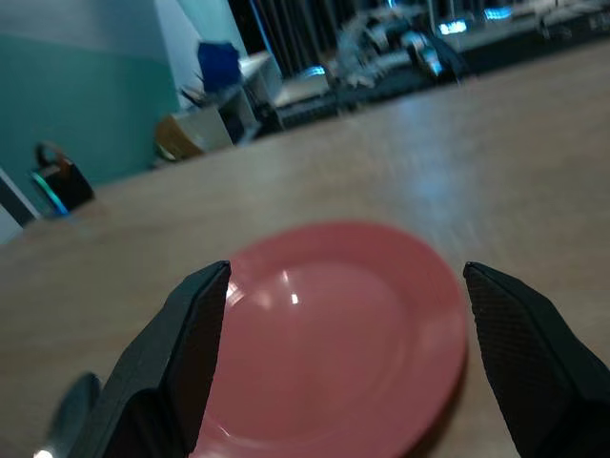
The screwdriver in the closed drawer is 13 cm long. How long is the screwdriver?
13 cm
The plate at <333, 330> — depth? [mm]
I'd estimate 233 mm.
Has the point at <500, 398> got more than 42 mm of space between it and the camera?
yep
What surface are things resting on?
A light brown, wood-look tabletop
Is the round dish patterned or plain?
It is plain, with a smooth, glossy surface showing small light reflections.
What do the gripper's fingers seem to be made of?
They seem to be made of black plastic or rubber.
